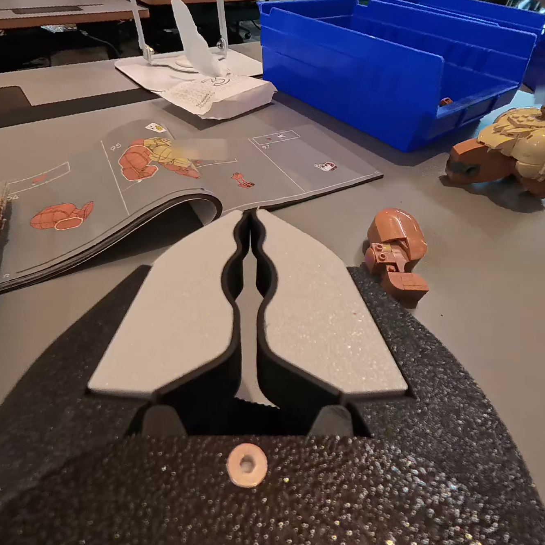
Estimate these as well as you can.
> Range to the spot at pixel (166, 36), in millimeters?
1714
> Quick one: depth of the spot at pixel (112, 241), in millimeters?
221
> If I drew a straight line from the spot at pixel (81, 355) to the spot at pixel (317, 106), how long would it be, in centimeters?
45.5
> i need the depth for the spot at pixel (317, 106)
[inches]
17.2
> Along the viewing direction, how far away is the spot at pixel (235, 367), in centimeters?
7.6
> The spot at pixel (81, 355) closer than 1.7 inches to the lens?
nope
